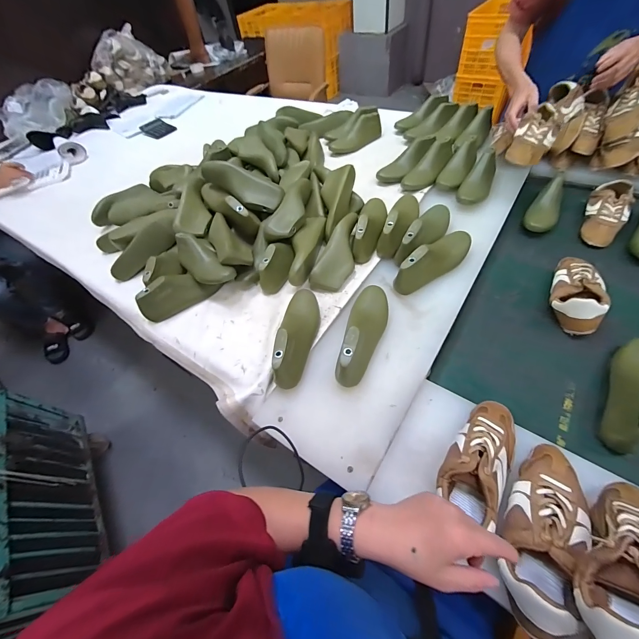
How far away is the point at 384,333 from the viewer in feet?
2.08

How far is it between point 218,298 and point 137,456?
972 millimetres

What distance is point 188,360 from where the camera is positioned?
26.84 inches

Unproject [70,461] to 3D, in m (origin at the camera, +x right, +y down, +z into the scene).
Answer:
(-0.889, 0.506, 1.040)

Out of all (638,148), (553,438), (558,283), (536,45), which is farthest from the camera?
(536,45)

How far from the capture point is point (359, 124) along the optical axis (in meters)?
1.12

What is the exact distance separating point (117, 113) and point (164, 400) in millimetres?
1700

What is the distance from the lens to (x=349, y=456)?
505 mm

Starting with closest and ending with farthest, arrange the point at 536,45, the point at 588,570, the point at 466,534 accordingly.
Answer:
the point at 466,534 → the point at 588,570 → the point at 536,45

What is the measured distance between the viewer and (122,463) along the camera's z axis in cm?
125.7

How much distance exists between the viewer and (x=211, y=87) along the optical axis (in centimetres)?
200.3

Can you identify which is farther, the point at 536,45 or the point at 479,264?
the point at 536,45

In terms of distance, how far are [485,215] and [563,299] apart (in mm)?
312

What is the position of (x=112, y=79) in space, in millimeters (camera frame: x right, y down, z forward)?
(-1307, -1515, 1842)

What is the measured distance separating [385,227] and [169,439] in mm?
1267

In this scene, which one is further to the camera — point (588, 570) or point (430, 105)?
point (430, 105)

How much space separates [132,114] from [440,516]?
231.8 cm

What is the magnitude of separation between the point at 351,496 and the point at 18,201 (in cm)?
170.4

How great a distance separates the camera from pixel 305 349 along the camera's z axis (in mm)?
611

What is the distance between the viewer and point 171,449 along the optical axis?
4.203 ft

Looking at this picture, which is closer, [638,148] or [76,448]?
[638,148]

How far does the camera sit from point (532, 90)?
0.81 m

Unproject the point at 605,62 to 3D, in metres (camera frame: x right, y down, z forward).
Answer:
(0.749, -0.673, 0.764)
